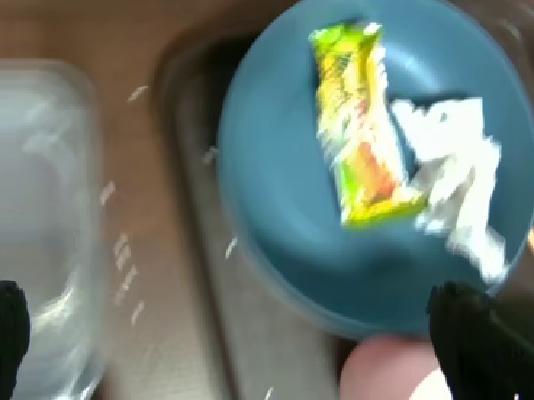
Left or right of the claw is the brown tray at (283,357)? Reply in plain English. Measured against the claw, the brown tray at (283,357) lies right.
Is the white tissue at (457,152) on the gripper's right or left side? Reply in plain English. In this image, the white tissue at (457,152) sits on the gripper's right.
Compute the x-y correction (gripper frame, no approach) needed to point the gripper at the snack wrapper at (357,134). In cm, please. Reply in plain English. The sideways and vertical offset from the gripper's axis to the snack wrapper at (357,134) is 8.2 centimetres right and 5.5 centimetres down.
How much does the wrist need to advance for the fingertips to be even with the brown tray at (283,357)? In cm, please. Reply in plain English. The approach depth from the fingertips to the brown tray at (283,357) is about 13.2 centimetres.
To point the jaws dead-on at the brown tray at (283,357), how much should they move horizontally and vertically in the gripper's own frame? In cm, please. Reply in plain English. The in-plane displacement from the gripper axis to the brown tray at (283,357) amounts to 3.6 centimetres right and 17.7 centimetres down.
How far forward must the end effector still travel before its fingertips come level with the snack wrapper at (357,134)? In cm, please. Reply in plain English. The along-axis distance from the fingertips to the snack wrapper at (357,134) works out to 19.8 centimetres.
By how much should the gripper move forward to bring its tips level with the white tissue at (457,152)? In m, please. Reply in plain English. Along the tool axis, the white tissue at (457,152) sits beyond the tool tip by 0.196 metres.
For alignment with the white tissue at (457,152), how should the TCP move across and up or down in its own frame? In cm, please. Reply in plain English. The sideways and vertical offset from the gripper's axis to the white tissue at (457,152) is 14.8 centimetres right and 6.8 centimetres down.
